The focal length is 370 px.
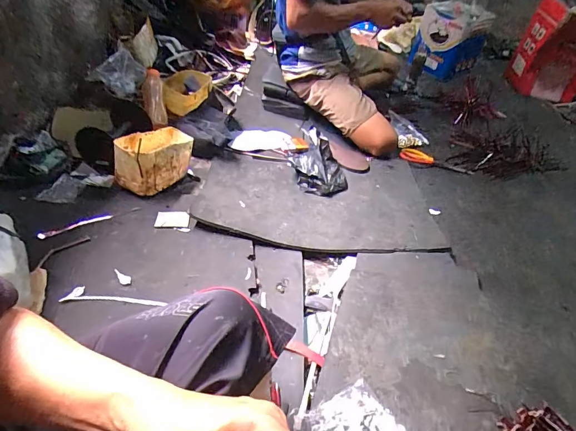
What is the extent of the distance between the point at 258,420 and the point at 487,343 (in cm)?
53.2

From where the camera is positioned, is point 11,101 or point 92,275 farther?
point 11,101

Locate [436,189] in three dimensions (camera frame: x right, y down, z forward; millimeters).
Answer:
(420, -73, 1057)

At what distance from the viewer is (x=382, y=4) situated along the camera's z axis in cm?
116.6

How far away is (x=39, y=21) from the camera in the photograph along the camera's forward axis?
0.999m

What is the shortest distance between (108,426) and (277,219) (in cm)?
66.2

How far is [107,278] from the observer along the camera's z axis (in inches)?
26.66

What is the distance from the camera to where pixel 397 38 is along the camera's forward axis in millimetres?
1769

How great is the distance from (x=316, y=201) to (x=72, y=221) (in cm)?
57.4

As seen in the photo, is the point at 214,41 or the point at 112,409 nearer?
the point at 112,409

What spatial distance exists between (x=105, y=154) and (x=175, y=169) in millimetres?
178

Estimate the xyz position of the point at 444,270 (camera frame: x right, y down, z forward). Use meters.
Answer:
(0.308, 0.109, 0.738)

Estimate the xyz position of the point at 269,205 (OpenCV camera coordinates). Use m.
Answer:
(-0.047, -0.026, 0.943)

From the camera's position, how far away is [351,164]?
114.8 cm

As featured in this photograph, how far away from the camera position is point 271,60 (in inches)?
59.20

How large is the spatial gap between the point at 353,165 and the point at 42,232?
0.817 m

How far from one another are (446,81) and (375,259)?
101.3cm

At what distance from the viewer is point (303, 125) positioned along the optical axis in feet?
4.290

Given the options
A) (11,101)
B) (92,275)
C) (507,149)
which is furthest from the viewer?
(507,149)

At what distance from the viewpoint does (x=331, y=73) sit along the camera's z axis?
1200 millimetres

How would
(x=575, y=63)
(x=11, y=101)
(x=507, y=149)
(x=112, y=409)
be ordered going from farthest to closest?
(x=575, y=63), (x=507, y=149), (x=11, y=101), (x=112, y=409)

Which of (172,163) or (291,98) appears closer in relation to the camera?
(172,163)

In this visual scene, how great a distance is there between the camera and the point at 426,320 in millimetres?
644
